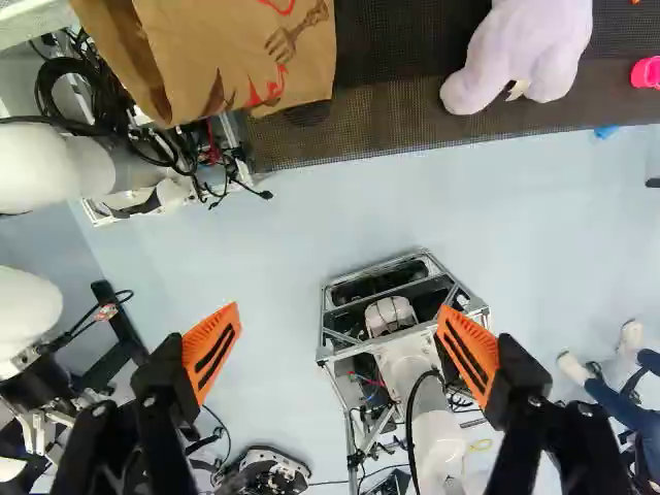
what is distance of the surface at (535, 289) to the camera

The distance from the camera to the surface at (535, 289) is 136.0 cm.

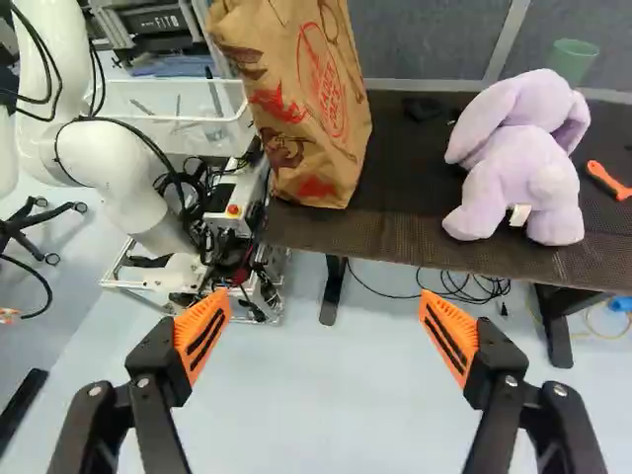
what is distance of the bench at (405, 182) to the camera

The distance from the camera to the bench at (405, 182) is 52.9 cm.

